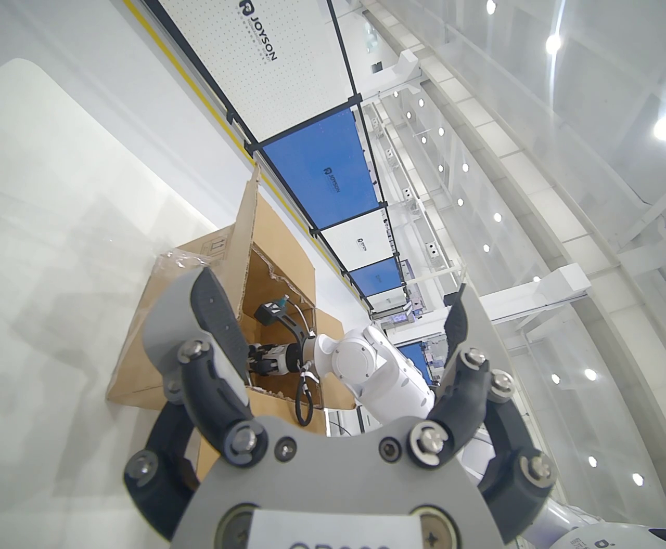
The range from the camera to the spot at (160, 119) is 1.36 metres.
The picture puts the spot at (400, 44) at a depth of 5.93 metres.
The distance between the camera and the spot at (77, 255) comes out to 0.30 metres.
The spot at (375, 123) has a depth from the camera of 6.74 metres.
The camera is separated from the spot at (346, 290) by 4.42 metres.
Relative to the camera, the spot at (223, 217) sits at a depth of 1.71 metres.
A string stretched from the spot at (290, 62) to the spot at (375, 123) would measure 5.71 metres.
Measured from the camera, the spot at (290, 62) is 1.82 metres away.
